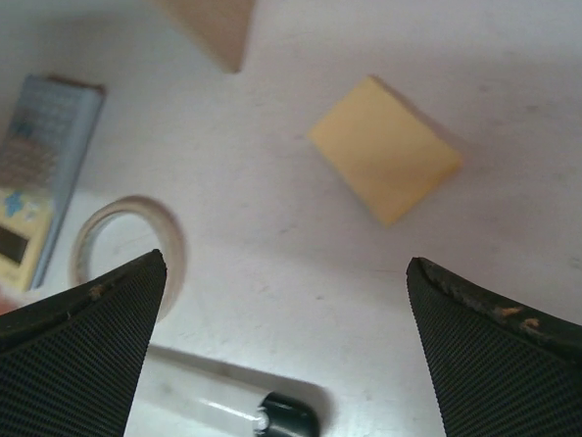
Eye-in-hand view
> Tell me which of point (569, 325) and point (279, 72) sits nearer to the lens.
Point (569, 325)
> Which is more close to camera, point (134, 242) or point (38, 422)?
Point (38, 422)
> How far back from the lens is point (520, 216)? Give it in mm.
189 millimetres
> Can you tell if point (298, 310) is more than 300 millimetres away from the camera? Yes or no?
No
> How far away from the viewer does point (212, 28) sit? Give it in mm.
228 millimetres
